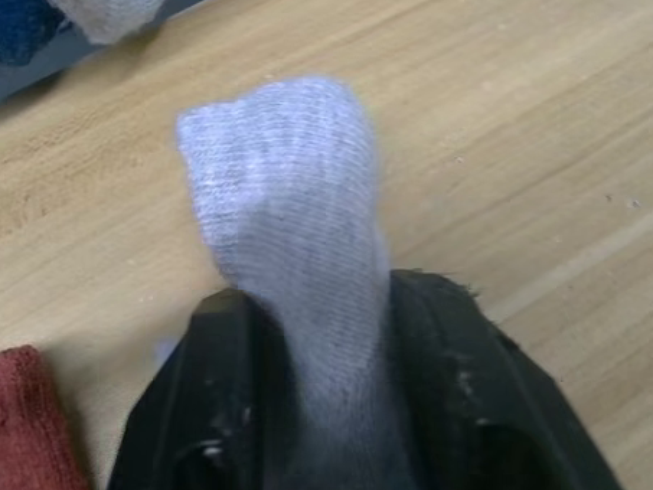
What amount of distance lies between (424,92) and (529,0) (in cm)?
3.9

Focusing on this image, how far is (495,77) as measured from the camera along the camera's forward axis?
0.128 metres

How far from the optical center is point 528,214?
0.116 m

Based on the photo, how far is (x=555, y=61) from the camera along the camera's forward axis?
131 mm

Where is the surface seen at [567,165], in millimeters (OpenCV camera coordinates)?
(50, -16, 121)

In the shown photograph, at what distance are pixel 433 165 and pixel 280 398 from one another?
57mm

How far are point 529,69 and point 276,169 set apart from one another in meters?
0.066

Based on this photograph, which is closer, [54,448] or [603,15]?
[54,448]

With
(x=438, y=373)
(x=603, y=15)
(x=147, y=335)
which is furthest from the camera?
(x=603, y=15)

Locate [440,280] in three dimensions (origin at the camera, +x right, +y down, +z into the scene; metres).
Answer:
(0.021, 0.006, 0.104)

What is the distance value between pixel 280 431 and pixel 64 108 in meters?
0.083

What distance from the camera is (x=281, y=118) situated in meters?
0.109

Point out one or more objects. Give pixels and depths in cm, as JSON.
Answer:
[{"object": "light grey sock", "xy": [291, 208], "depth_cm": 10.0}]

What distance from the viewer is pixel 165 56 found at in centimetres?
12.5

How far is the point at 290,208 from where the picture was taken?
0.100m

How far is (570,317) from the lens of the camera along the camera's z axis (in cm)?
10.8

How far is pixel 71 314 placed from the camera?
10.3 cm

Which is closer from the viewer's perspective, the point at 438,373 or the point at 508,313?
the point at 438,373
